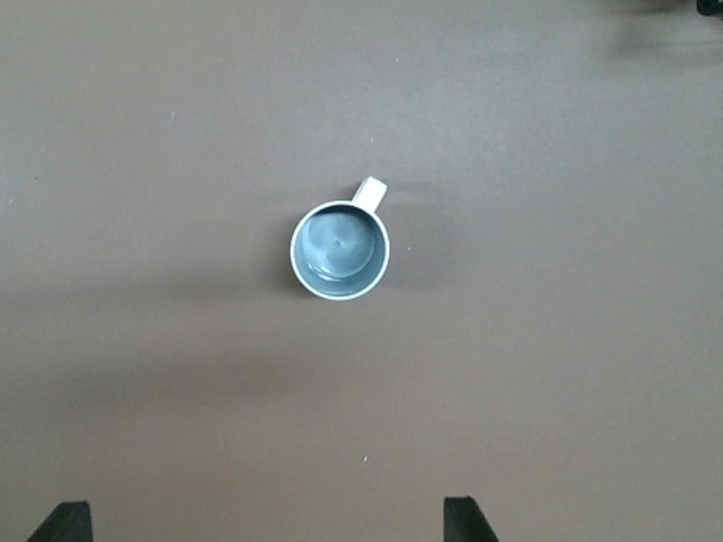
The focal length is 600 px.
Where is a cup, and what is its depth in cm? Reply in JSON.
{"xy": [339, 250], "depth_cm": 57.5}
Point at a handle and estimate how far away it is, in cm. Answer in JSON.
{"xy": [373, 189], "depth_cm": 56.7}
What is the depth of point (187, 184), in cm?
59.2
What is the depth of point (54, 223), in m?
0.605
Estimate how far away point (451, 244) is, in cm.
59.0
